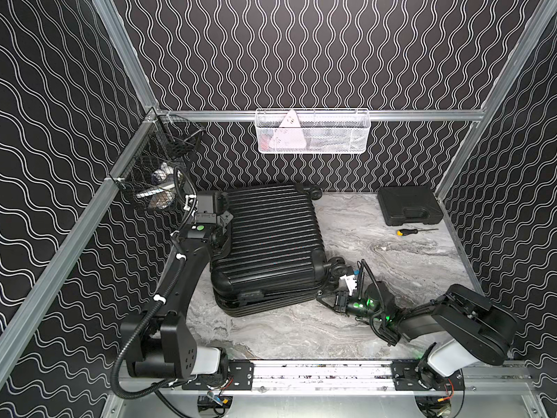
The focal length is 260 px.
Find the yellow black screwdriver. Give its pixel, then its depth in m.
(402, 232), 1.062 m
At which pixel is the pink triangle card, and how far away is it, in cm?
(290, 134), 87.5 cm
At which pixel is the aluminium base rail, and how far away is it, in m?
(362, 377), 0.771 m
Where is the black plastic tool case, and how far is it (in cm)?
(415, 204), 109.8 cm
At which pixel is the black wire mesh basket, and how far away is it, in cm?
(151, 175), 85.0 cm
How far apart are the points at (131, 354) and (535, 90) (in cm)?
117.4
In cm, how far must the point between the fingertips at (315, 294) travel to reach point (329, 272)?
9.2
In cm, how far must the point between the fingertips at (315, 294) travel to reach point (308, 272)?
9.8
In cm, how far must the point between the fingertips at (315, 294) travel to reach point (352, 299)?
11.7
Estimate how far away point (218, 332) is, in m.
0.839
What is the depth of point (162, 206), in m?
0.793
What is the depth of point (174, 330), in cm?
40.5
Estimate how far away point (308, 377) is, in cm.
76.6
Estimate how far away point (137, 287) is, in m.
0.864
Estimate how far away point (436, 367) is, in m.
0.630
